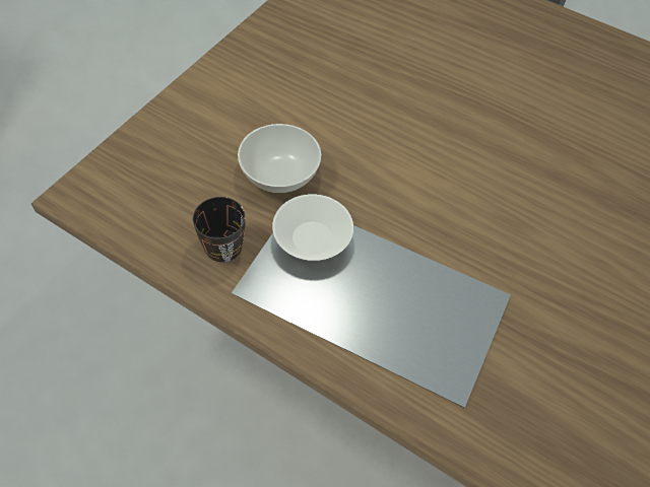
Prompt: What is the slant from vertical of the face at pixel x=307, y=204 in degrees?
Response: about 41 degrees

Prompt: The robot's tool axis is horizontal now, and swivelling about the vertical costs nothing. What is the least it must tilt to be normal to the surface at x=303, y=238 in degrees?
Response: about 90 degrees

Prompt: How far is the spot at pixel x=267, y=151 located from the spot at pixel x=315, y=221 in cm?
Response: about 16.1 centimeters

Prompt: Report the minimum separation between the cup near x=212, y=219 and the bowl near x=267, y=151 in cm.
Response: about 6.4 centimeters

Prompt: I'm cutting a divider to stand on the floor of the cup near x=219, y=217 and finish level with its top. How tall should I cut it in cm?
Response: about 7.4 centimeters

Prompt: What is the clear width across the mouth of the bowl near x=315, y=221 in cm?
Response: about 11.8 centimeters

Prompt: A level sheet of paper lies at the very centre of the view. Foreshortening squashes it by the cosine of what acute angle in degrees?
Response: about 34 degrees

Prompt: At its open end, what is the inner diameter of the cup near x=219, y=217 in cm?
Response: about 7.4 centimeters

